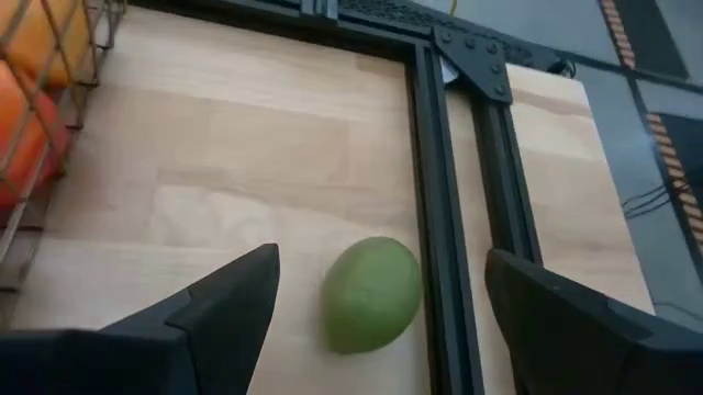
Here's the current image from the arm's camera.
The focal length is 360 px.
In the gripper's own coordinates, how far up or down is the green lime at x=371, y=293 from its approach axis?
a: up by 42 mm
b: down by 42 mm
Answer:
b
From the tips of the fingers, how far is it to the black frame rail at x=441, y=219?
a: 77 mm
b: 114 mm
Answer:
b
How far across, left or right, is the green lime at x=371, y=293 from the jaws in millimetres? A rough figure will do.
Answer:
Left by 2 mm
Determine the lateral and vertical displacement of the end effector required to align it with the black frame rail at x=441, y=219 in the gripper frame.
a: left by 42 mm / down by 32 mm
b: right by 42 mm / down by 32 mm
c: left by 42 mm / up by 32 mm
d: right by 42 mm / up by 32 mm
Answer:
b
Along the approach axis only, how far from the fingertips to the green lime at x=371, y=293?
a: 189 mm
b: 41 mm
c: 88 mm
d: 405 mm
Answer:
b
